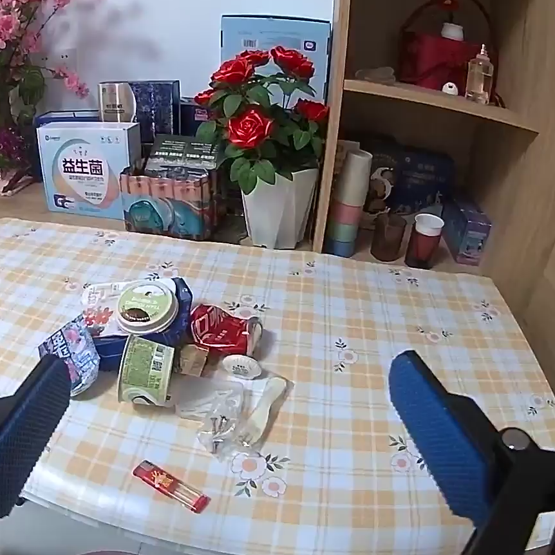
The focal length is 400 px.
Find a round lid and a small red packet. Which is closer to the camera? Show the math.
Round lid: pixel (147, 306), depth ≈ 52.5 cm
Small red packet: pixel (147, 472), depth ≈ 37.9 cm
Depths: 37.9 < 52.5
Answer: small red packet
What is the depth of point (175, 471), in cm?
38.4
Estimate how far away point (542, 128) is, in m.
0.569
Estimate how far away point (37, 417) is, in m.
0.087
